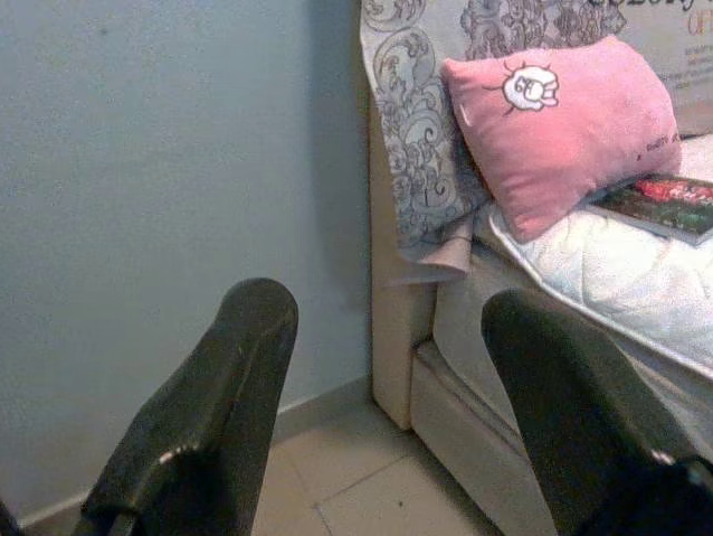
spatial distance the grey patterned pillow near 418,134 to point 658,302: 36.1 cm
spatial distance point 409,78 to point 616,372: 61.3 cm
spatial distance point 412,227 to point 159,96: 39.8 cm
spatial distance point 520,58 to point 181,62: 46.7 cm
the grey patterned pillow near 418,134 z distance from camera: 63.4 cm
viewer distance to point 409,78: 61.7 cm
